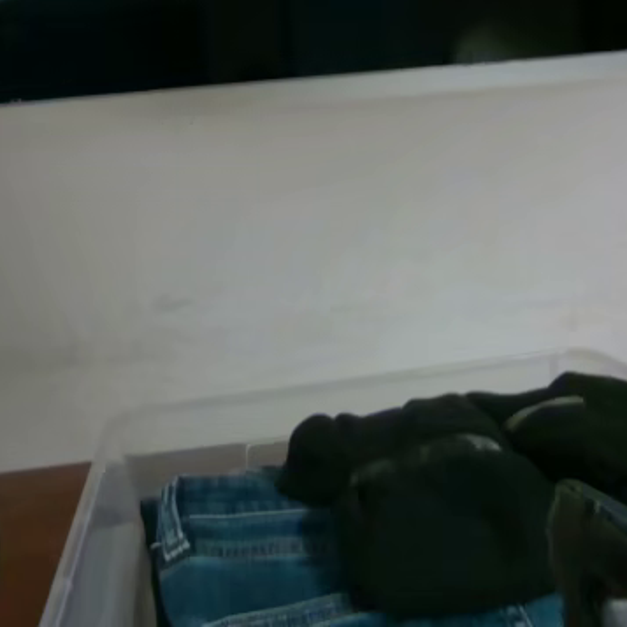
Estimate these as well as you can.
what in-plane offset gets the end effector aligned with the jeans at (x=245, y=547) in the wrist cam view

left: 0.015 meters and down: 0.169 meters

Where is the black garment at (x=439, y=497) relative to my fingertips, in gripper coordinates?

right: 0.082 meters, down: 0.133 meters and forward: 0.140 meters

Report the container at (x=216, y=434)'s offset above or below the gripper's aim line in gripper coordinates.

down: 0.201 meters

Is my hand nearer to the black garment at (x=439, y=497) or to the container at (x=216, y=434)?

the black garment

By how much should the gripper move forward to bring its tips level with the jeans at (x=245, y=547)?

approx. 0.142 meters

